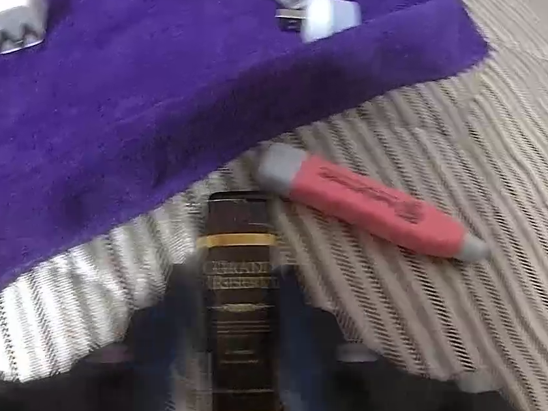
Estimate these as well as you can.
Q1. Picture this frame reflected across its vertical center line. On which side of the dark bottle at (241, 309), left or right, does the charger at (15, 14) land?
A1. right

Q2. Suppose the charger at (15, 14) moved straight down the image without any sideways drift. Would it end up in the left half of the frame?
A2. yes

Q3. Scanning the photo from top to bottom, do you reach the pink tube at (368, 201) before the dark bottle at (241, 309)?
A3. yes

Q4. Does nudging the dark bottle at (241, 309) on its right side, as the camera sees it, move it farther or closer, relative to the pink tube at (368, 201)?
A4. farther

